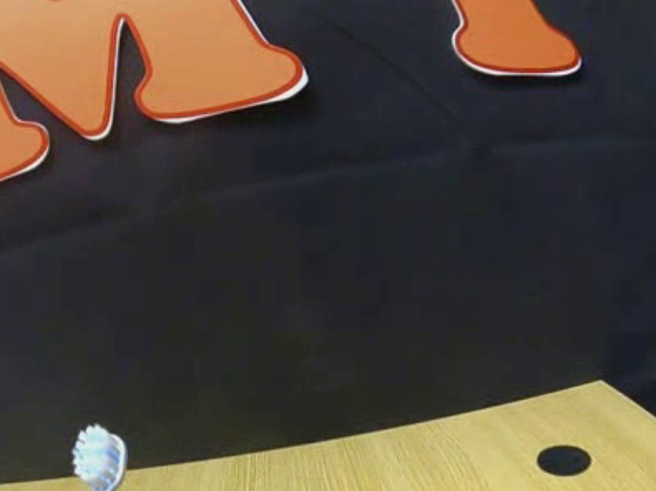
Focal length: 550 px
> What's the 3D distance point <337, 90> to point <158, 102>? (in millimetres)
The real-world distance between point <337, 90> and point <158, 102> is approximately 164 millimetres.
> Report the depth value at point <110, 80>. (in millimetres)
The distance between the lens and point <110, 80> is 463 millimetres.
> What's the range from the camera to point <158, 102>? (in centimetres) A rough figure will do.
Along the camera's viewing axis, point <158, 102> is 47 centimetres out.
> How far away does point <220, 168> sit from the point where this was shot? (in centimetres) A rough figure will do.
From the lens, point <220, 168> is about 48 centimetres away.
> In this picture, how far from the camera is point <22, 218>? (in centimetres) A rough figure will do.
Point <22, 218> appears at a camera distance of 47 centimetres.
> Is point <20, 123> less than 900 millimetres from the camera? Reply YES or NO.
YES.
